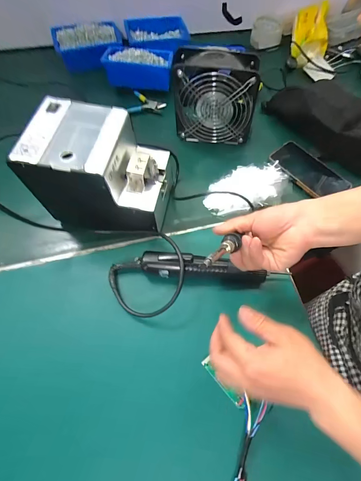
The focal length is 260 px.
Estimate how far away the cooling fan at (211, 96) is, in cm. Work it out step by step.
Endpoints: (216, 47), (216, 144)
Actual span ≈ 18.7 cm
Span in pixels = 144 − 47 = 97 px
Distance from the camera = focal length × actual span / span in pixels = 260 × 18.7 / 97 = 50.1 cm
